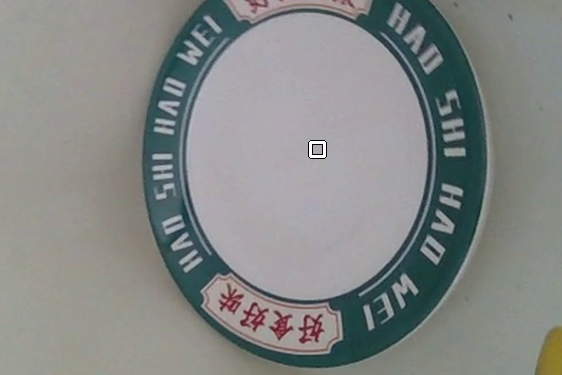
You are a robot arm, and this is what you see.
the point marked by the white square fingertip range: 15.4cm.
